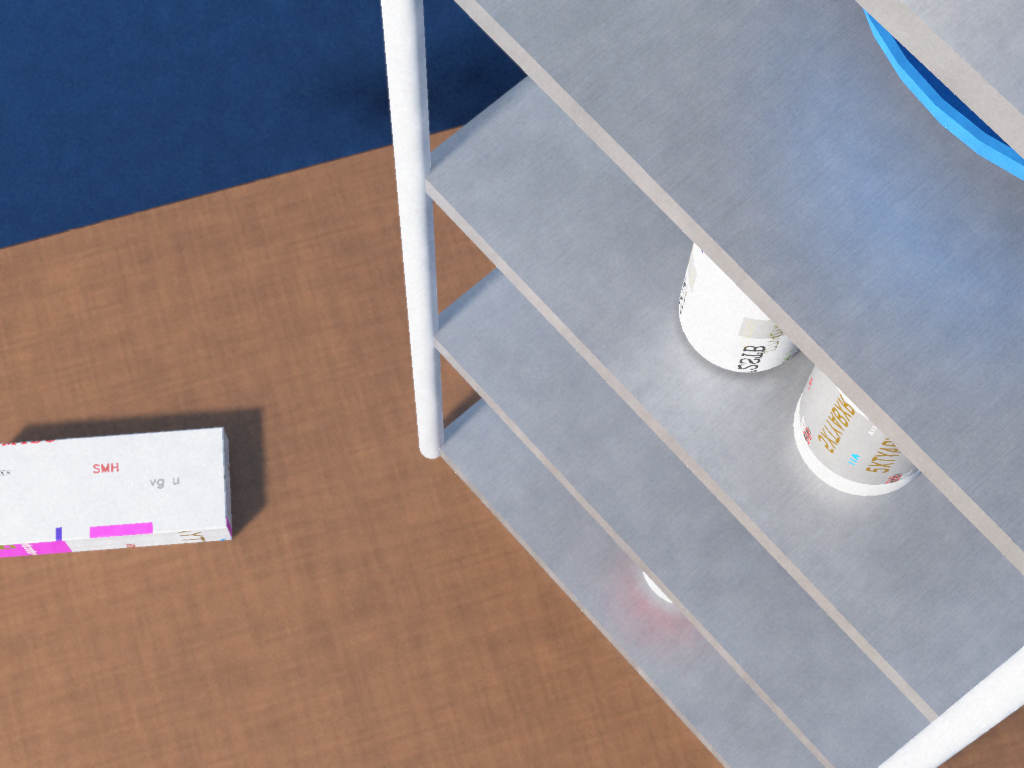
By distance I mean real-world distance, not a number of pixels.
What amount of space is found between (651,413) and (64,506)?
1.539 feet

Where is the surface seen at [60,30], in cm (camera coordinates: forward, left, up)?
(151.0, 33.9, 26.6)

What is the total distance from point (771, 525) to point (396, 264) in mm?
494

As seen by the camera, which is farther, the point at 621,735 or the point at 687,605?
the point at 621,735

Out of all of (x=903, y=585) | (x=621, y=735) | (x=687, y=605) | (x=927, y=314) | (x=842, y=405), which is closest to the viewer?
(x=927, y=314)

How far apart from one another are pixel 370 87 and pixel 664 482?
2.762 feet

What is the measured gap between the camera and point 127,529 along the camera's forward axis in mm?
1139

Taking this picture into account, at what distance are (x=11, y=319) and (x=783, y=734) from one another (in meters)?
0.52

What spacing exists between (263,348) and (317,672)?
0.656 feet

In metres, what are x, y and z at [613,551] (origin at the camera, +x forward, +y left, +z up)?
(1.153, -0.058, -0.096)

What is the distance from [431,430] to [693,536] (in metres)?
0.22

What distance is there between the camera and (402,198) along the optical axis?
0.85 meters

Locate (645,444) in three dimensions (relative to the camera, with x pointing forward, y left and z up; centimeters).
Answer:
(98.3, -6.5, -3.0)

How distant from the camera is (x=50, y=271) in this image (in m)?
1.22

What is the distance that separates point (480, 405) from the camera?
118.2 cm

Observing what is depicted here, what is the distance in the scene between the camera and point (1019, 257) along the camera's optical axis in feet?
2.04

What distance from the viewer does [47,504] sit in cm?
114.3

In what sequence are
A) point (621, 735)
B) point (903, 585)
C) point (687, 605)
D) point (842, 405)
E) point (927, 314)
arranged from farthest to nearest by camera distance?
point (621, 735) → point (687, 605) → point (903, 585) → point (842, 405) → point (927, 314)

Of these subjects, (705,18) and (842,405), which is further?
(842,405)

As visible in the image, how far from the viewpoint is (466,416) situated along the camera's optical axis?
3.869ft

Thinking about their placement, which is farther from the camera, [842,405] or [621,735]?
[621,735]

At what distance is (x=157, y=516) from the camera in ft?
3.75

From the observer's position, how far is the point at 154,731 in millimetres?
1128
